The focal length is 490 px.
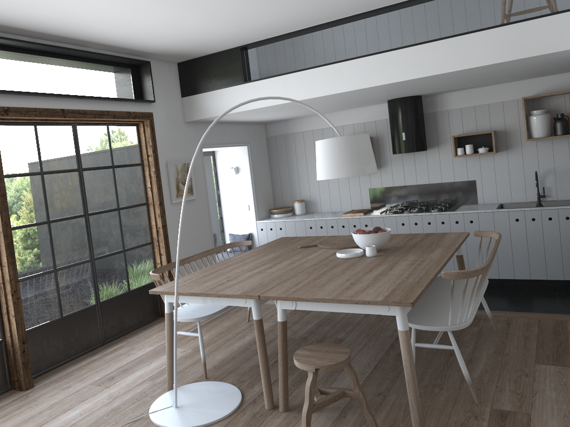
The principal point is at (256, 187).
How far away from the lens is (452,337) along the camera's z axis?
297 centimetres

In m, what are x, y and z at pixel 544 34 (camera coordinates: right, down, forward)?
(2.26, -1.20, 3.87)

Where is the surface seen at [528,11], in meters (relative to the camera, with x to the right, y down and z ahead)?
(2.19, -1.42, 3.97)

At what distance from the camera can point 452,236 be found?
4.18 meters

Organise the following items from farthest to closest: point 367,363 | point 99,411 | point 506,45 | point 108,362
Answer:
point 108,362
point 506,45
point 367,363
point 99,411

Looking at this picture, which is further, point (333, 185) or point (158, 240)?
point (333, 185)

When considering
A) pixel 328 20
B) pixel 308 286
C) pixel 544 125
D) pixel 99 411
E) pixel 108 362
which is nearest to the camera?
pixel 308 286

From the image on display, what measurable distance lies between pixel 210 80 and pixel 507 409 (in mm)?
4178

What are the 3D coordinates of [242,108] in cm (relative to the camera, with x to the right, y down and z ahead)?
(-15, -86, 536)

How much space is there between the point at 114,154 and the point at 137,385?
233cm

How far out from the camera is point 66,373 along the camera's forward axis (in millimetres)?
4129

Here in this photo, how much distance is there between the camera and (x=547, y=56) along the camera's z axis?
13.2 ft

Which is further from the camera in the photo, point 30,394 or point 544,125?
point 544,125

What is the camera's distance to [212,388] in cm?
349

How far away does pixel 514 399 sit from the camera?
290 cm

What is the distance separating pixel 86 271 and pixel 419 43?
369 centimetres

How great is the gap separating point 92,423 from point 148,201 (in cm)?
256

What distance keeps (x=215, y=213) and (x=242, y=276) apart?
361 centimetres

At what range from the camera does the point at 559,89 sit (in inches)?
215

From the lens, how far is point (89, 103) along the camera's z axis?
462 cm

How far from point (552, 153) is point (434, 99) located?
4.77ft

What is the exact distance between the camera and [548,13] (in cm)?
390
